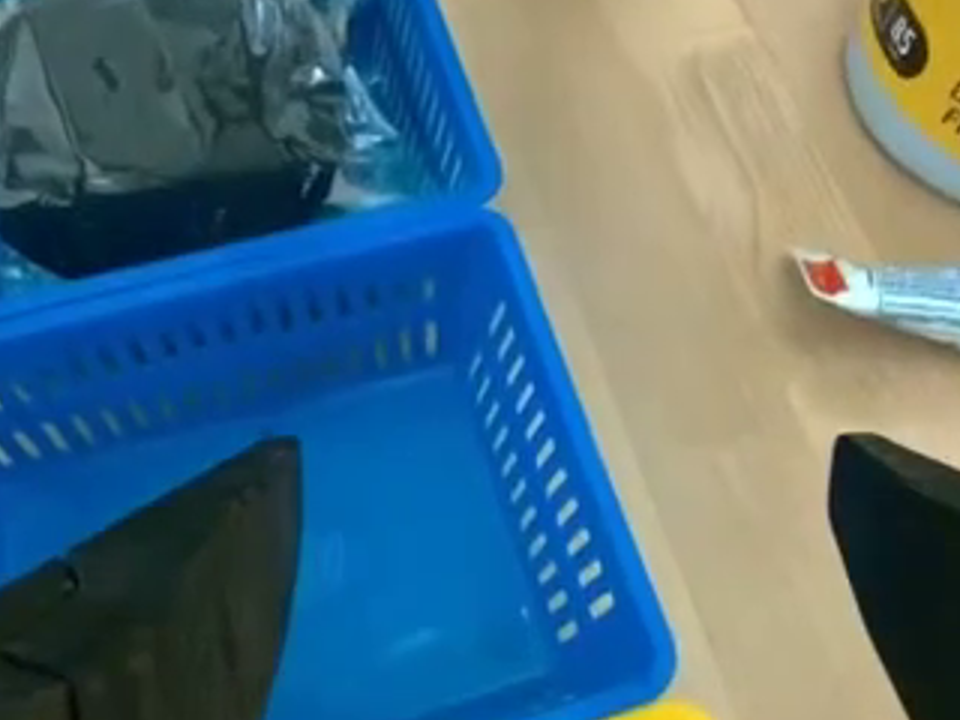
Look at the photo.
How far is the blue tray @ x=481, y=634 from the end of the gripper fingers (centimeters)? 14.1 centimetres
